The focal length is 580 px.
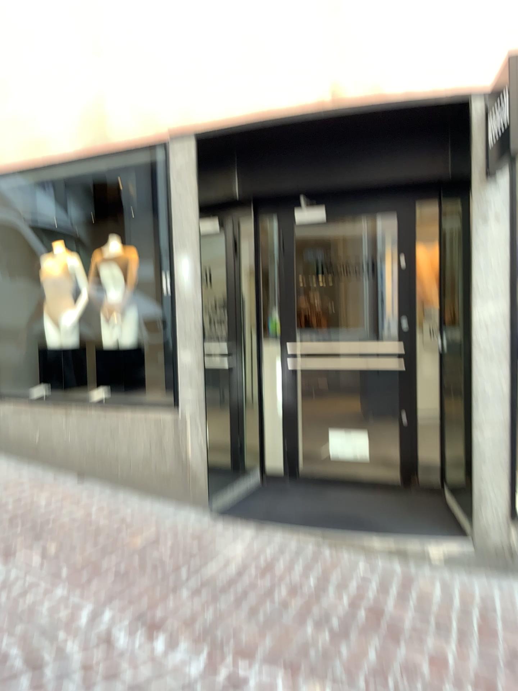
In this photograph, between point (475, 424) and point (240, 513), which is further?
point (240, 513)

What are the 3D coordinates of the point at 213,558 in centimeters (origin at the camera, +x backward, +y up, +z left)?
(-327, -121, 26)

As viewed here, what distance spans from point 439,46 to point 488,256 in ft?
3.95

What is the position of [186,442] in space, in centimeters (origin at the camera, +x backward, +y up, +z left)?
(-387, -66, 49)

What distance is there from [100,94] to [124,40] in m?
0.39

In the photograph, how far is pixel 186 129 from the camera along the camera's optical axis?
374 cm

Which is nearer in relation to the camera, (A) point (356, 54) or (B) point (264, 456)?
(A) point (356, 54)

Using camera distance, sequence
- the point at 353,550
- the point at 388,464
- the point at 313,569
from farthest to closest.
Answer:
the point at 388,464 → the point at 353,550 → the point at 313,569

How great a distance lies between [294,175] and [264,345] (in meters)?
1.44

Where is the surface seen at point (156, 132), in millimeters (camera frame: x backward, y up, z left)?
(-3859, 1407, 690)

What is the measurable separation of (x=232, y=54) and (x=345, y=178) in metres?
1.08

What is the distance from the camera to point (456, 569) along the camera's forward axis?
10.7 ft

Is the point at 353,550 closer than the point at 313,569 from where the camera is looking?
No

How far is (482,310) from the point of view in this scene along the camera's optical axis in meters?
3.20

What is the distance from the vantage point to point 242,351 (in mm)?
4953

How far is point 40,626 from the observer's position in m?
2.54

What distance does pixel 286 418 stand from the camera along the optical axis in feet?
16.4

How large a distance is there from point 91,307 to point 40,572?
7.56 feet

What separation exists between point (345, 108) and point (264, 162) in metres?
0.97

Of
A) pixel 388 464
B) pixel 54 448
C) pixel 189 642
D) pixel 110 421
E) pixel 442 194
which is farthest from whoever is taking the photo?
pixel 388 464

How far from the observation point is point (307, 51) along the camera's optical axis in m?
3.39

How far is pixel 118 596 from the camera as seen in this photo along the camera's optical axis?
2.81 metres

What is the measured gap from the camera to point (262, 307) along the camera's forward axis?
4824 millimetres
